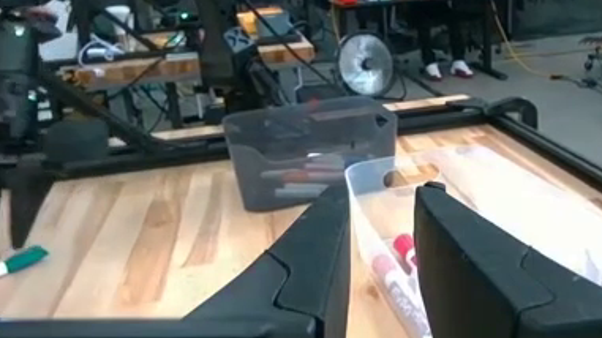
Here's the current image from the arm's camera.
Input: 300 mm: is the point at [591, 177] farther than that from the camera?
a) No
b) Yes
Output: b
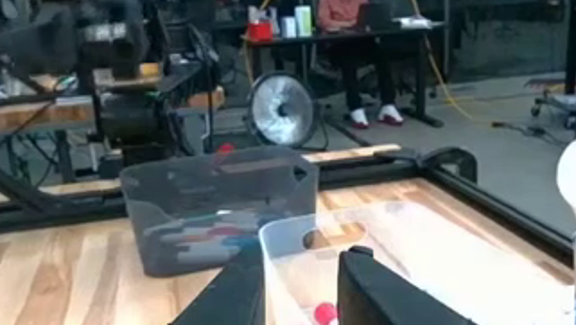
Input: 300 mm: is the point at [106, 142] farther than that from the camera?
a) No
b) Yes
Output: b
